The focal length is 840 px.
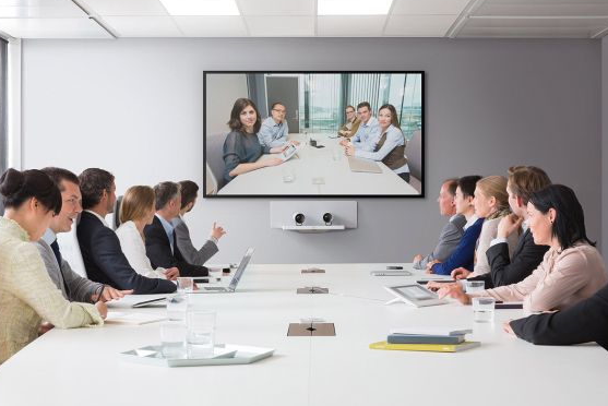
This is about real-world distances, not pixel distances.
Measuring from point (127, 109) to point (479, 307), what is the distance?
576 cm

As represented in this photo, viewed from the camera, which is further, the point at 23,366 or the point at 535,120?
the point at 535,120

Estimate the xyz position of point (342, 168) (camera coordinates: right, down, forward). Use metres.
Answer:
(0.38, -0.34, 8.31)

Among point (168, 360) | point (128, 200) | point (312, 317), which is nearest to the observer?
point (168, 360)

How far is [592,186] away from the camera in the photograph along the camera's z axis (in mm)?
8394

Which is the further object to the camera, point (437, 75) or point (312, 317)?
point (437, 75)

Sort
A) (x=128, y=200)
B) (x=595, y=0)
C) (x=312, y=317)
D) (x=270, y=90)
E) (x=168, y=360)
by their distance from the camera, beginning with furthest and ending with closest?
1. (x=270, y=90)
2. (x=595, y=0)
3. (x=128, y=200)
4. (x=312, y=317)
5. (x=168, y=360)

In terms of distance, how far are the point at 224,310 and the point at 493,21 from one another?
482 centimetres

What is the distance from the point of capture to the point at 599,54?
27.2 ft

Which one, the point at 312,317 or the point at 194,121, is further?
the point at 194,121

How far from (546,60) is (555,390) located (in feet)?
21.9

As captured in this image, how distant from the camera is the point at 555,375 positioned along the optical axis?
233 centimetres

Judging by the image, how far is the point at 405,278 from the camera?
17.0 ft

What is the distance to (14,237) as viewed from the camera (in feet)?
9.89

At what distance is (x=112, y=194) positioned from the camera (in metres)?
4.47

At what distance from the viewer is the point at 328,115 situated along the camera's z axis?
8.32 meters

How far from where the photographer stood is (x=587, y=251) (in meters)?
3.30

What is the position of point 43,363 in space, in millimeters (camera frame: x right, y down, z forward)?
(-767, 473, 2491)

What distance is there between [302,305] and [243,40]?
4898mm

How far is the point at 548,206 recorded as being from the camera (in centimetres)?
351

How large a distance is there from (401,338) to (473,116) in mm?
5909

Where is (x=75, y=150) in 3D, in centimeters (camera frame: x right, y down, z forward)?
(-224, -52, 833)

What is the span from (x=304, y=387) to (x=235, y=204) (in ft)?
20.4
